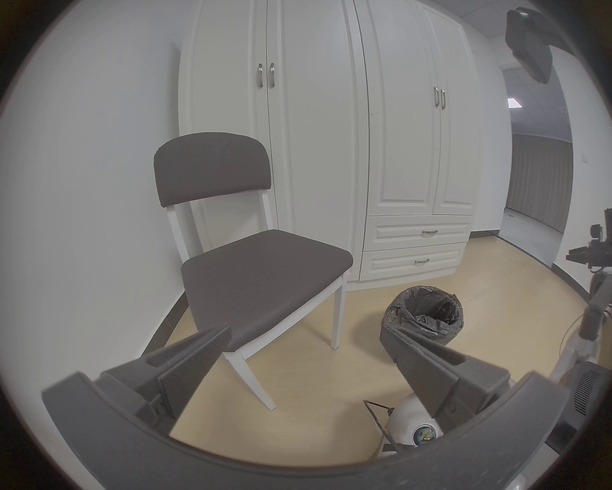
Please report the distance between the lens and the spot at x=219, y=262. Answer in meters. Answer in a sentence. The estimated depth of the spot at x=219, y=262 from the camera is 0.42m.
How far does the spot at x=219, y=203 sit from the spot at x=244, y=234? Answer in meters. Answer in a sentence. The segment joining the spot at x=244, y=234 and the spot at x=219, y=203 has a length of 0.18m.
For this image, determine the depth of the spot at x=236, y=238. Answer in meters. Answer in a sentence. In this image, the depth of the spot at x=236, y=238 is roughly 0.73m.
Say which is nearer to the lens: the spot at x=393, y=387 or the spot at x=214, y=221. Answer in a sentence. In the comparison between the spot at x=393, y=387 and the spot at x=214, y=221, the closer to the camera is the spot at x=393, y=387.
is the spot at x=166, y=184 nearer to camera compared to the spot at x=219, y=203 Yes
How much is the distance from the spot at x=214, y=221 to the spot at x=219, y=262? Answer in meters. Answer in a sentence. The distance from the spot at x=214, y=221 to the spot at x=219, y=262 is 0.36m.
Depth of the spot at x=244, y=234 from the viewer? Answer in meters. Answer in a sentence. The depth of the spot at x=244, y=234 is 0.73m.
